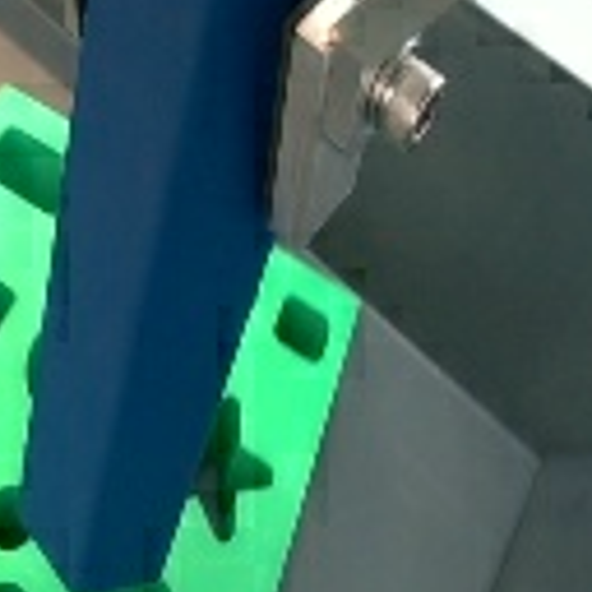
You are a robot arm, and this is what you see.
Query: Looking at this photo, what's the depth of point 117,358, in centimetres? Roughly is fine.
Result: It's roughly 16 cm from the lens.
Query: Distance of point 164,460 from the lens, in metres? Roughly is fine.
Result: 0.19 m, roughly.
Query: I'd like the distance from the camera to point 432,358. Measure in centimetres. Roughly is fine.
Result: Its depth is about 47 cm.
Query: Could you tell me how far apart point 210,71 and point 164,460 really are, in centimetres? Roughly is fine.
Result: I get 9 cm.
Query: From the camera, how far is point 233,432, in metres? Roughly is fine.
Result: 0.35 m, roughly.
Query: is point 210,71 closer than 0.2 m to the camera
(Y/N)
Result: Y
